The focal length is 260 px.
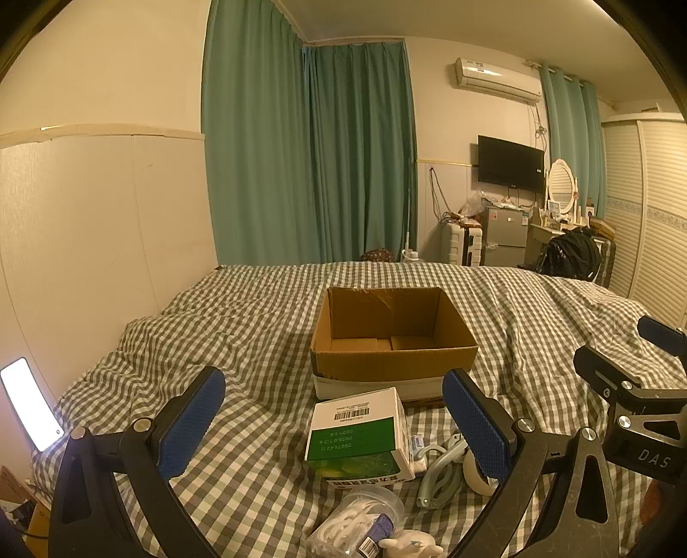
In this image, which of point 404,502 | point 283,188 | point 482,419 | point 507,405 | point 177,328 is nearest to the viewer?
point 482,419

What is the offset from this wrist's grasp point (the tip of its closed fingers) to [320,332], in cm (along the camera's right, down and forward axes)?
(-1.9, 2.1, 24.5)

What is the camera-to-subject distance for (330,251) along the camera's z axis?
2.529 meters

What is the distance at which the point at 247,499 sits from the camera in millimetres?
177

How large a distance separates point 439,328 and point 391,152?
2172 mm

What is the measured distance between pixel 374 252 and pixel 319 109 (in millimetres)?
1476

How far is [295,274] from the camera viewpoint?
2.641ft

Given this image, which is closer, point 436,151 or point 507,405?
point 507,405

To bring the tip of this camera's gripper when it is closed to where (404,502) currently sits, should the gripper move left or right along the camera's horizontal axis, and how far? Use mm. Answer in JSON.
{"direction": "right", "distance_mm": 76}

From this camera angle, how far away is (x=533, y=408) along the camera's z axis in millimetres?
271

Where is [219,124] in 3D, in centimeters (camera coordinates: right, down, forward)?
(-46.7, -69.0, 84.4)

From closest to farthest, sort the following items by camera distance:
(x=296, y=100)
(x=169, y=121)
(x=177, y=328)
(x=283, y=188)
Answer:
(x=177, y=328), (x=169, y=121), (x=283, y=188), (x=296, y=100)

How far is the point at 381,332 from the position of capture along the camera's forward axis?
50.3cm

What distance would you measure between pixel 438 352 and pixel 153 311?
66.3cm

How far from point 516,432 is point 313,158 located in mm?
2475

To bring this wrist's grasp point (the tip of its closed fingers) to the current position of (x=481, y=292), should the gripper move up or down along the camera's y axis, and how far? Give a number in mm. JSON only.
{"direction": "up", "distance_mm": 37}

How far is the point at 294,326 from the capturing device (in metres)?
0.541

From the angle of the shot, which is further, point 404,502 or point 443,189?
point 443,189

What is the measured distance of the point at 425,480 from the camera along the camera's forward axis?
8.44 inches

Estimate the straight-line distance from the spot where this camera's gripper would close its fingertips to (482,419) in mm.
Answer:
78

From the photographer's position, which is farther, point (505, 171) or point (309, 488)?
point (505, 171)

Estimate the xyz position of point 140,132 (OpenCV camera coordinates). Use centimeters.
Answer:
(-50.5, -42.2, 45.4)

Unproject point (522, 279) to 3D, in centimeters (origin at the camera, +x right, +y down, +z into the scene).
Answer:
(55.4, -4.2, 63.4)

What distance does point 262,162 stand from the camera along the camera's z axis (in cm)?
128.0

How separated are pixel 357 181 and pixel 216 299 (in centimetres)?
200.0

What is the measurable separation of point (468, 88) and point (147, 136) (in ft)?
8.340

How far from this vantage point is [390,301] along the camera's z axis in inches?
18.87
